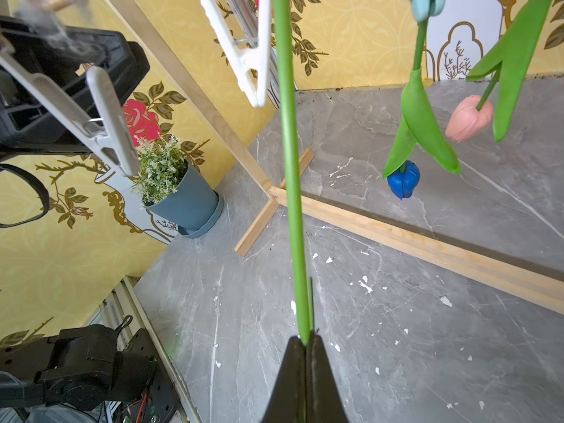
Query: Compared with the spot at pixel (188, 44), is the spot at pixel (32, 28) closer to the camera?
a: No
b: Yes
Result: b
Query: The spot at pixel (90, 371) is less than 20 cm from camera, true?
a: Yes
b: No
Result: b
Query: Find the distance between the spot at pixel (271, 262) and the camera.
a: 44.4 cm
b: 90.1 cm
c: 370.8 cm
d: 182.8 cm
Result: a
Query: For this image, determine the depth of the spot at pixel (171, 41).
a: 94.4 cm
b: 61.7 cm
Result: b
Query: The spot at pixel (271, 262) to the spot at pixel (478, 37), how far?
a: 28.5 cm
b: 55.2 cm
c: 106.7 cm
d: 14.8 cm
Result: b
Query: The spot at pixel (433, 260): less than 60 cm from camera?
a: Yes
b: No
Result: a
